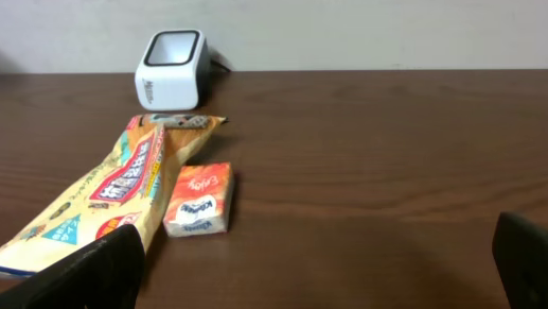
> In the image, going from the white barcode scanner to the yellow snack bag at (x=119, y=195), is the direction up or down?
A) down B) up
A)
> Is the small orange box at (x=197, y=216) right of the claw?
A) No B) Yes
A)
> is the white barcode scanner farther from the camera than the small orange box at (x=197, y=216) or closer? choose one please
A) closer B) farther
B)
